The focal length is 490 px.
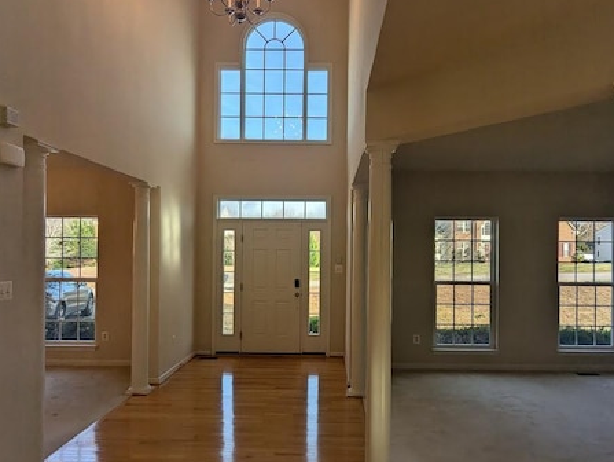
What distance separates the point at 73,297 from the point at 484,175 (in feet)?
18.8

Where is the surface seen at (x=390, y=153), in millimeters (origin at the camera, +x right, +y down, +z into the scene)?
(558, -512, 3217)

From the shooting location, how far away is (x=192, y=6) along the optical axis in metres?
7.00

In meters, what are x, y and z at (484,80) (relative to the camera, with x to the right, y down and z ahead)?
(0.90, -0.76, 2.47)

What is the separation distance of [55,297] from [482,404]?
18.0 feet

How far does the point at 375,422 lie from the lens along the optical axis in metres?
3.12

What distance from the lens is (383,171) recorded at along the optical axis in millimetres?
3209

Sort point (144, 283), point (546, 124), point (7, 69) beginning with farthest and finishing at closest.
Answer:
point (144, 283)
point (546, 124)
point (7, 69)

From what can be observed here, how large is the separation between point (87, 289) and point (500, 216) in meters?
5.59

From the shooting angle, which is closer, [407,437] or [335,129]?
[407,437]

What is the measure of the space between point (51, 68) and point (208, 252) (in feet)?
13.4

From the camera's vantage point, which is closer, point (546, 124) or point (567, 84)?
point (567, 84)

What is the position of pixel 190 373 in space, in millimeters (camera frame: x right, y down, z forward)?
(-1458, 1786, 6089)

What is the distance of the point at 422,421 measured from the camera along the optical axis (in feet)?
14.1

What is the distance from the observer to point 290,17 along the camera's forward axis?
24.5ft

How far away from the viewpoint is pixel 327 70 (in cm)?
745

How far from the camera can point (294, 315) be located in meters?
7.22

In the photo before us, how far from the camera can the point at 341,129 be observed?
7339 millimetres

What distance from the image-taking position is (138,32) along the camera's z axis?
5053 mm

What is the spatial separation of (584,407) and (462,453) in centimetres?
191

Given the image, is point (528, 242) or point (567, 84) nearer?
point (567, 84)

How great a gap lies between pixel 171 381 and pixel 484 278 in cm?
416

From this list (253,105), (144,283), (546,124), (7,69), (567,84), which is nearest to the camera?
(567,84)
